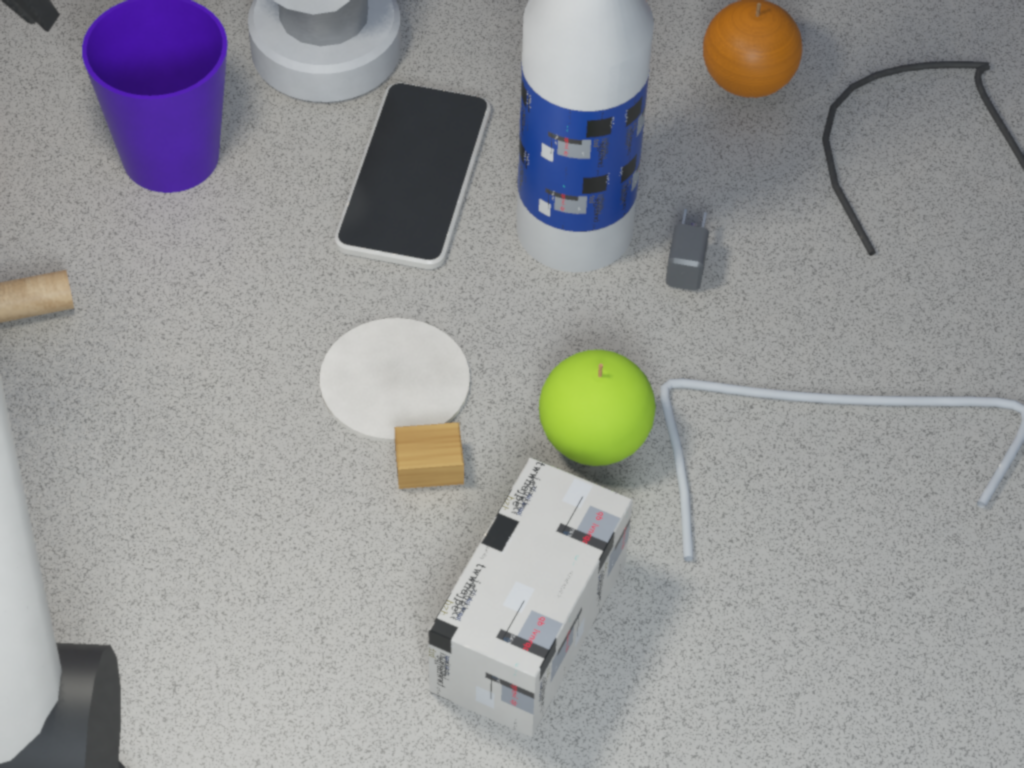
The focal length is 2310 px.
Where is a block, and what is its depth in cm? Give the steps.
Pixel: (429, 455)
Edge pixels: (396, 457), (462, 453)
Span in the image = √((462 - 396)² + (457 - 453)²) = 66 px
True span ≈ 3.9 cm
Distance from the camera = focal length × true span / span in the image = 2310 × 3.9 / 66 = 136.5 cm
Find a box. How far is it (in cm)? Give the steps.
Pixel: (529, 596)
Edge pixels: (467, 708), (589, 482)
Span in the image = √((589 - 467)² + (708 - 482)²) = 257 px
True span ≈ 14.3 cm
Distance from the camera = focal length × true span / span in the image = 2310 × 14.3 / 257 = 128.5 cm
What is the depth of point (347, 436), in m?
1.39
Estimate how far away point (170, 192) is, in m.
1.50
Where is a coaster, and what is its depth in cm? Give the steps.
Pixel: (393, 378)
Edge pixels: (324, 402), (462, 353)
Span in the image = √((462 - 324)² + (402 - 353)²) = 146 px
True span ≈ 9.2 cm
Distance from the camera = focal length × true span / span in the image = 2310 × 9.2 / 146 = 145.6 cm
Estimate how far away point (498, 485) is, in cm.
137.5
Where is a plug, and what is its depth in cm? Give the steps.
Pixel: (687, 255)
Edge pixels: (682, 288), (692, 223)
Span in the image = √((692 - 682)² + (288 - 223)²) = 66 px
True span ≈ 4.2 cm
Distance from the camera = focal length × true span / span in the image = 2310 × 4.2 / 66 = 147.0 cm
